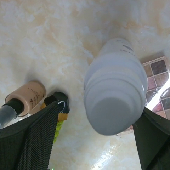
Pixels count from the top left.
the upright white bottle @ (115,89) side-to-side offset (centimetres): 1.0 right
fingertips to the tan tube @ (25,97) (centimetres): 10.8
